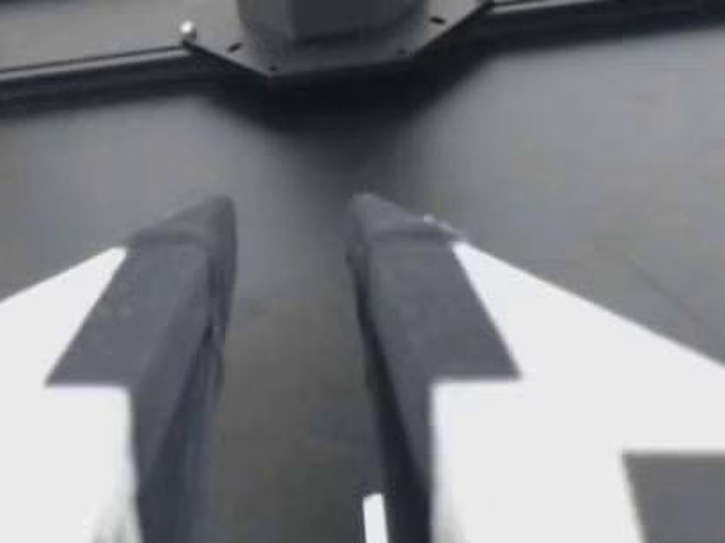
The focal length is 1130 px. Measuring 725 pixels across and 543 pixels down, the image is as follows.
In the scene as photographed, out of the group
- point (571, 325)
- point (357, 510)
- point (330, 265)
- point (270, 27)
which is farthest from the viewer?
point (270, 27)

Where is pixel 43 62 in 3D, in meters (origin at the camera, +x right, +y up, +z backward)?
(-0.215, 0.141, -0.745)

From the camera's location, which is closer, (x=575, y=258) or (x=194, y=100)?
(x=575, y=258)

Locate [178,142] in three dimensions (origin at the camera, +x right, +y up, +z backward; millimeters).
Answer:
(-112, 79, -683)

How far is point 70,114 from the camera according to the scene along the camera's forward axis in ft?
2.369

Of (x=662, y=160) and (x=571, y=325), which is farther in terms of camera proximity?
(x=662, y=160)

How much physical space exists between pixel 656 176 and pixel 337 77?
0.202 m

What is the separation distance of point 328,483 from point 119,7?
0.486 metres

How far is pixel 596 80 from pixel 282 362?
284mm

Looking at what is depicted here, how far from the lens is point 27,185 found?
2.179ft

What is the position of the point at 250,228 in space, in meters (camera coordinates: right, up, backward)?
(-0.060, 0.024, -0.609)

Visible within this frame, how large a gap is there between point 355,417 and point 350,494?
1.61 inches

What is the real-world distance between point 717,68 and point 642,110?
0.208 ft

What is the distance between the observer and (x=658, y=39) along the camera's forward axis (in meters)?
0.713

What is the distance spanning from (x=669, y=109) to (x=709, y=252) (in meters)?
0.127

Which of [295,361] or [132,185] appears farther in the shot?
[132,185]

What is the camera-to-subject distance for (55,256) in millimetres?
608

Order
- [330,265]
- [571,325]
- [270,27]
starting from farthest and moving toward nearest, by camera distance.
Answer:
[270,27]
[330,265]
[571,325]

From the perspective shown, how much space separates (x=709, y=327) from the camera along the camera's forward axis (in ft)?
1.707

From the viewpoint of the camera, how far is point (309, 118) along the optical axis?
2.255ft

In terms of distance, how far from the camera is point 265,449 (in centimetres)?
49.0

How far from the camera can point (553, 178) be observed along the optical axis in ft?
2.018

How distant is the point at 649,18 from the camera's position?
735 millimetres
